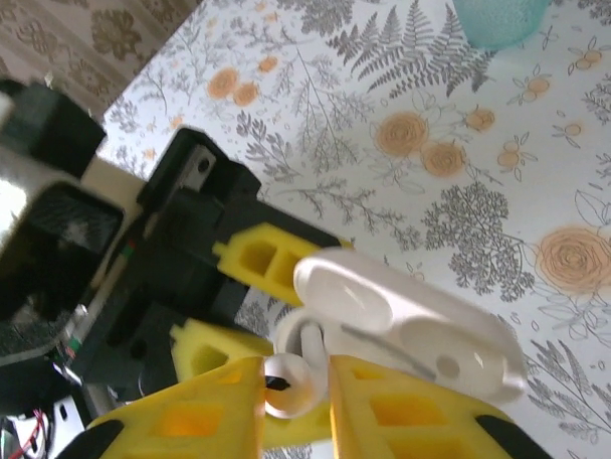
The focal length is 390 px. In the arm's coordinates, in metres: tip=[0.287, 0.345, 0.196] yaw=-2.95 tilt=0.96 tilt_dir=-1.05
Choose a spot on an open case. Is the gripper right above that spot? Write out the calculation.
Open case: at (409, 332)
Where the gripper would land: (321, 379)
Offset right in the picture ≈ 0.025 m
Offset up in the picture ≈ 0.008 m
Picture right, in the arm's axes = (cos(yaw), sin(yaw)) = (cos(-2.95), sin(-2.95)) = (-0.982, -0.190)
Picture up, in the arm's axes = (-sin(yaw), cos(yaw)) = (0.190, -0.982)
Move = offset right × picture right + offset up × picture up = 0.025 × (-0.982, -0.190) + 0.008 × (0.190, -0.982) = (-0.023, -0.013) m
New position = tip + move = (0.287, 0.345) + (-0.023, -0.013) = (0.264, 0.332) m
Length of the move = √((-0.023)² + (-0.013)²) = 0.026 m
Lined up (within 0.02 m)? 0.026 ≥ 0.02, so no
